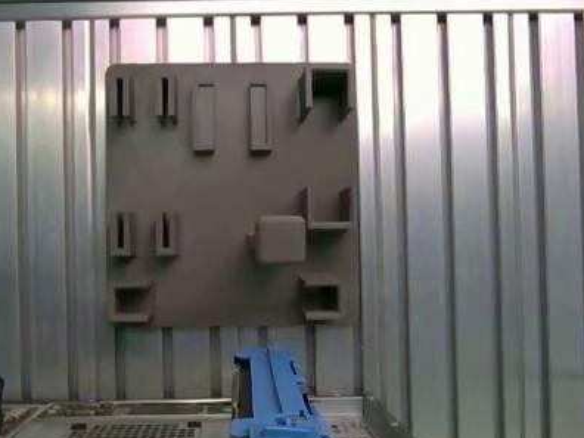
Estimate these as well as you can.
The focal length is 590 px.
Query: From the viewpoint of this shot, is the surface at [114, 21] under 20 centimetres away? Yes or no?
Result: No.
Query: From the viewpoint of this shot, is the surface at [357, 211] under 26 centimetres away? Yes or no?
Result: No.
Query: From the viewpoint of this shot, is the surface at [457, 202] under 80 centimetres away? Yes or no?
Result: Yes.
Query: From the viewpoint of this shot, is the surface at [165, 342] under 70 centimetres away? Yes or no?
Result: Yes.
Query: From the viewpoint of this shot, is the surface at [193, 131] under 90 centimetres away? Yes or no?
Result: Yes.
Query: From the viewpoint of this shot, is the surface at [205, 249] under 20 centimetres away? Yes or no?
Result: No.
